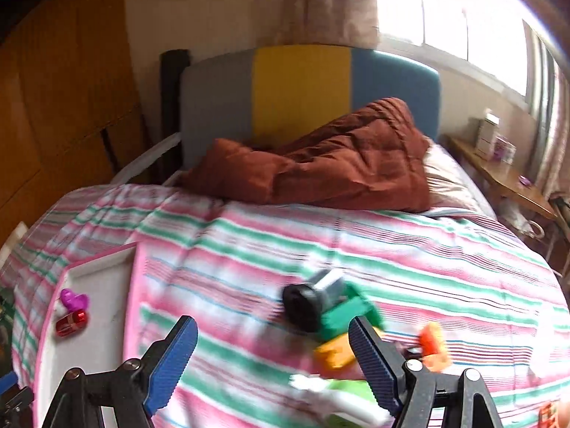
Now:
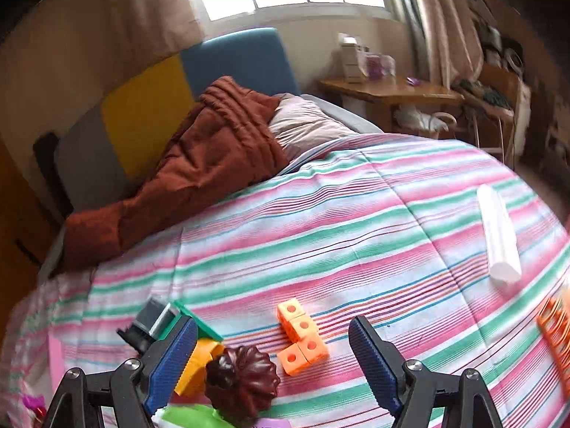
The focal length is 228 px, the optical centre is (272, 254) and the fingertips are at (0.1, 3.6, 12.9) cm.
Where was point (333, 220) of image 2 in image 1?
[460, 277]
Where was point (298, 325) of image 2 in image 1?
[439, 343]
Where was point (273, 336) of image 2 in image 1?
[411, 344]
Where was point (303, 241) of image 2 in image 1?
[439, 281]
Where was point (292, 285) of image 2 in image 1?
[428, 310]
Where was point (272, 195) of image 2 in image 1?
[421, 231]
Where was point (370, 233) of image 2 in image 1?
[480, 299]
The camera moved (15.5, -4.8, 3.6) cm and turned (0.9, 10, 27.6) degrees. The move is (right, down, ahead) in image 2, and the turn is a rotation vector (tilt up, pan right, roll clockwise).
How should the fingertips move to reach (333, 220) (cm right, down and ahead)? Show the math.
Same point in image 1: (460, 277)
Lens distortion: too large to triangulate
Estimated depth ≈ 27.8 cm
Right of the camera ≈ 7.7 cm
Down from the camera ≈ -4.2 cm
From the fingertips = (right, down, depth) - fingertips = (7.7, -4.2, 27.8) - (0.1, 3.6, 12.9) = (7.6, -7.8, 14.9) cm
Would closing now pinch that exact spot? no
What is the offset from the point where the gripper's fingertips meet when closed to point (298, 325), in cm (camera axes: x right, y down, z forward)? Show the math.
Same point in image 1: (439, 343)
Lens distortion: too large to triangulate
Estimated depth ≈ 18.7 cm
Right of the camera ≈ 2.2 cm
Down from the camera ≈ 6.0 cm
From the fingertips = (right, down, depth) - fingertips = (2.2, 6.0, 18.7) - (0.1, 3.6, 12.9) = (2.1, 2.4, 5.8) cm
Would closing now pinch that exact spot? no
